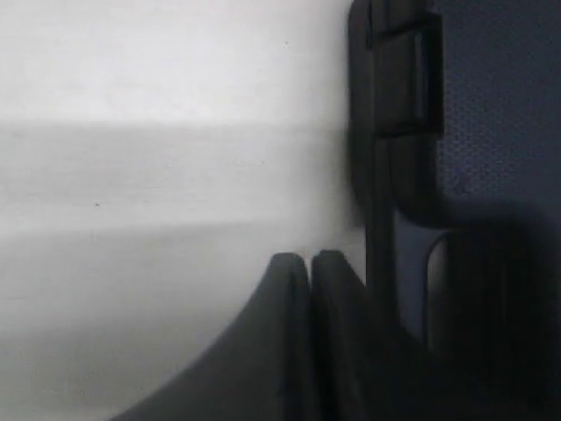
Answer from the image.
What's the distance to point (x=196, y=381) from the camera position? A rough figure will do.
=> around 71mm
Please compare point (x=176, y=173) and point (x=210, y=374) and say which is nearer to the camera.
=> point (x=210, y=374)
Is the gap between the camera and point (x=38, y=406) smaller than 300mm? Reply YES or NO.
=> YES
